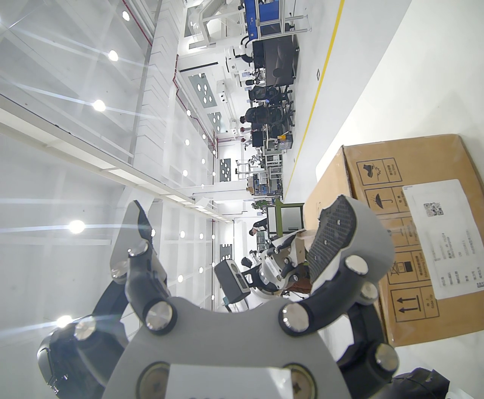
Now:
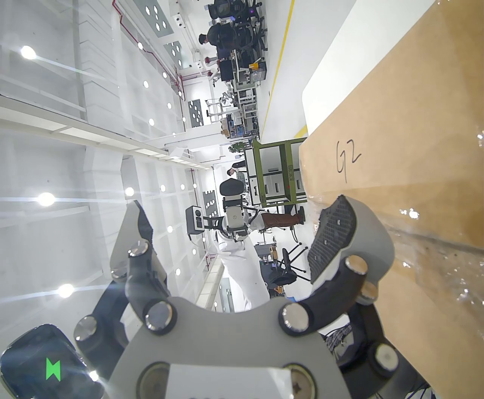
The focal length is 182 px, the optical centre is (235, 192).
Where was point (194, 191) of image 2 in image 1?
[212, 242]
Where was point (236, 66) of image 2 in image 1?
[266, 136]
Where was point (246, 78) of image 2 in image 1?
[274, 145]
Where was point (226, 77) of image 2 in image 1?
[257, 143]
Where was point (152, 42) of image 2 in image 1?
[198, 111]
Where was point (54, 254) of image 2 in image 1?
[66, 280]
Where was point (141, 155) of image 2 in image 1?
[169, 201]
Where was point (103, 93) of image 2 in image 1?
[152, 145]
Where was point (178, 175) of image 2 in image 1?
[199, 224]
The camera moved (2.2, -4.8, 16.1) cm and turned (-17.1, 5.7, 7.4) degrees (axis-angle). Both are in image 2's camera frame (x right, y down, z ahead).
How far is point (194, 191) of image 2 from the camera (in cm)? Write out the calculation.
Same point in image 1: (212, 242)
Lens distortion: small
Corrected for the turn = (212, 242) rotated by (17.1, -5.7, -7.4) degrees = (198, 191)
Shift in x = 198 - 194 = 4 px, too small to triangulate
Estimated depth: about 703.5 cm
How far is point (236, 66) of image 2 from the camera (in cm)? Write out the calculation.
Same point in image 1: (266, 136)
Lens distortion: small
Corrected for the turn = (266, 136) rotated by (17.1, -5.7, -7.4) degrees = (239, 66)
Shift in x = 239 - 236 = 3 px, too small to triangulate
Estimated depth: about 409.9 cm
